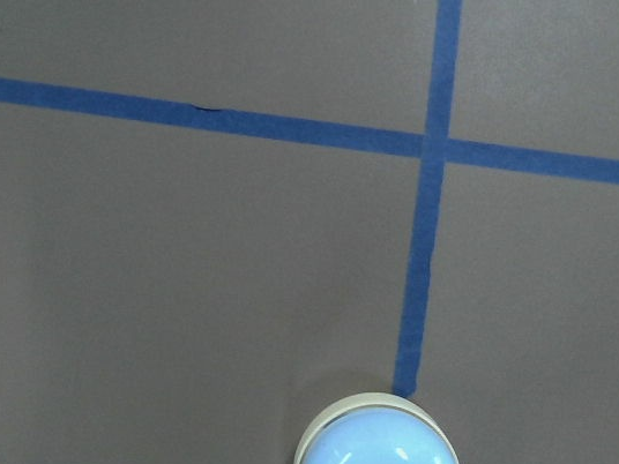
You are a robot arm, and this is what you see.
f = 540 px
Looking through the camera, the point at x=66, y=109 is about 220 mm away.
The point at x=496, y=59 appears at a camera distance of 225 mm.
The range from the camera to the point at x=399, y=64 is 225 mm.
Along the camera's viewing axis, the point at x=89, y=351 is 213 mm out.
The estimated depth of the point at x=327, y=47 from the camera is 225 mm.
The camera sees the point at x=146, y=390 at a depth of 212 mm.
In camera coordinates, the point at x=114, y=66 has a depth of 222 mm.
